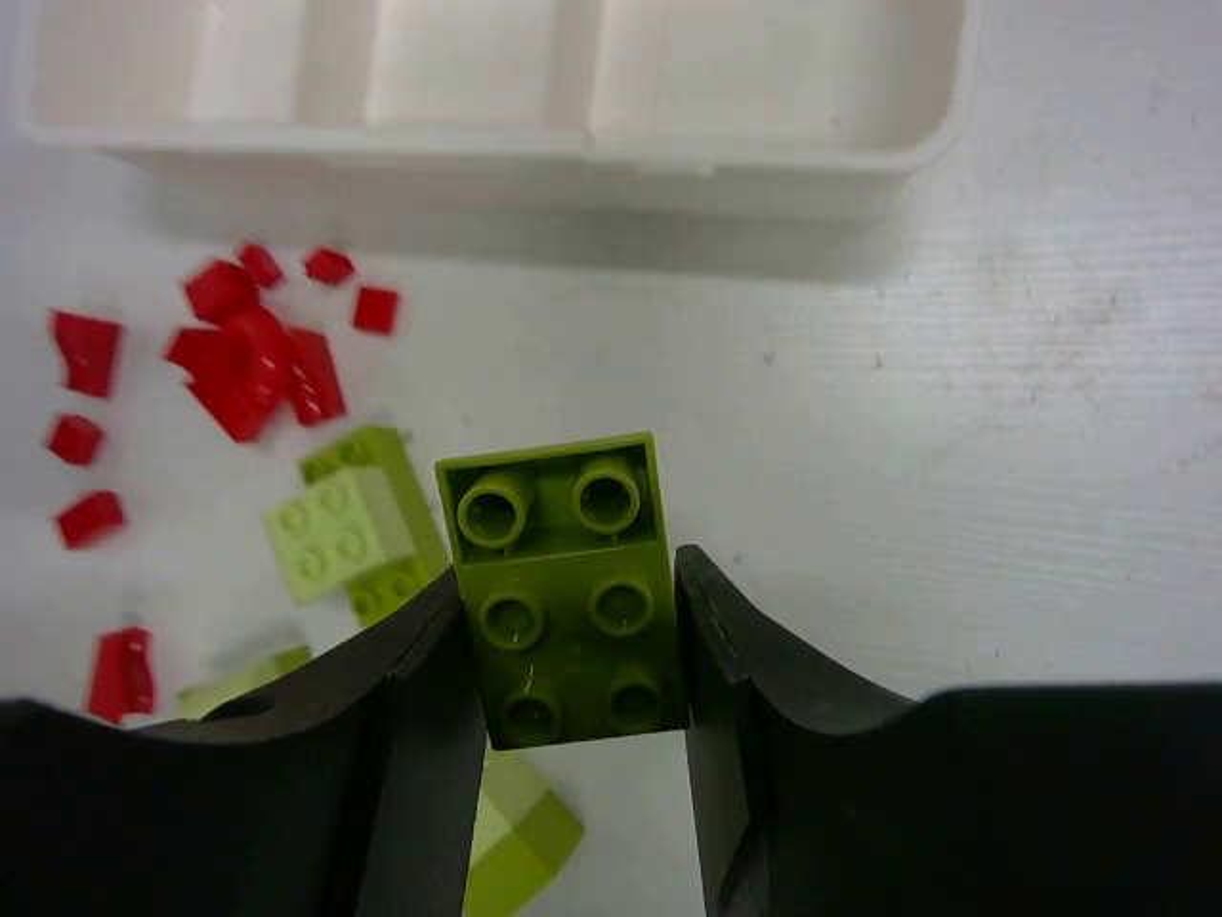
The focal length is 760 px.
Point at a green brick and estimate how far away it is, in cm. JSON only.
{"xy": [558, 533], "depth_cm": 11.9}
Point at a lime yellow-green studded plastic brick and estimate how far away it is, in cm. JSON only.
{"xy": [340, 530], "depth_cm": 23.3}
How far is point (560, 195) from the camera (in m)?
0.230
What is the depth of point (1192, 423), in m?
0.204
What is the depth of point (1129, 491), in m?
0.208
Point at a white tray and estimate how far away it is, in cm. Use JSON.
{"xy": [707, 106], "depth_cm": 23.8}
